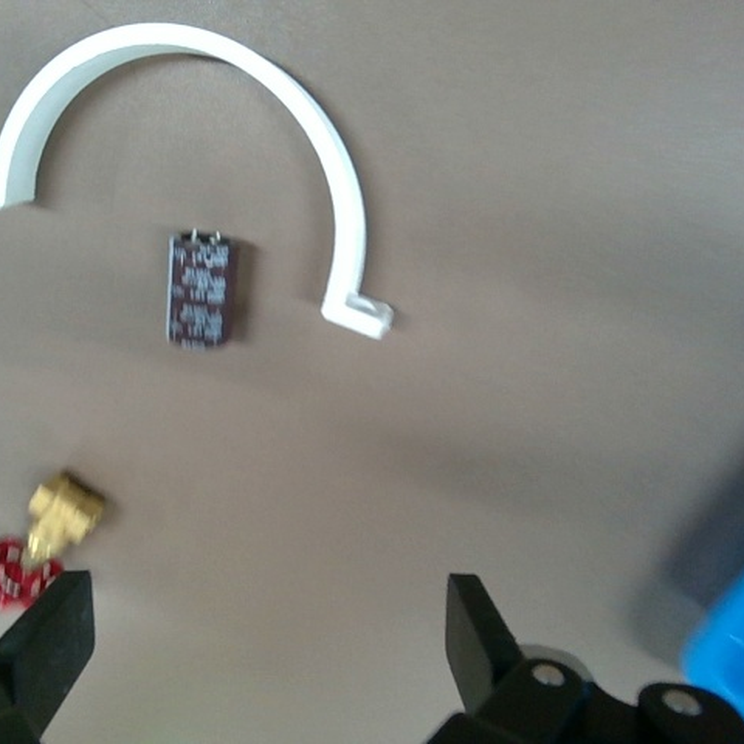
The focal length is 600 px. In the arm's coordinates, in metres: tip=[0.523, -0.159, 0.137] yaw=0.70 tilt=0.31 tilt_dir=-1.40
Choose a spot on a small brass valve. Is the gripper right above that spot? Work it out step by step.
Small brass valve: pixel (62, 512)
Where the gripper would land: (332, 404)
Error right in the picture ≈ -0.145 m
Error up in the picture ≈ -0.062 m
Picture right, in the arm's axes = (cos(yaw), sin(yaw)) = (cos(0.70), sin(0.70)) = (0.765, 0.644)
Picture up, in the arm's axes = (-sin(yaw), cos(yaw)) = (-0.644, 0.765)
Move = error right * picture right + error up * picture up = -0.145 * (0.765, 0.644) + (-0.062) * (-0.644, 0.765) = (-0.071, -0.141) m
Target = tip + move = (0.523, -0.159) + (-0.071, -0.141) = (0.452, -0.300) m
Distance to move = sqrt((-0.071)^2 + (-0.141)^2) = 0.158 m
Lined up (within 0.02 m)? 0.158 >= 0.02, so no
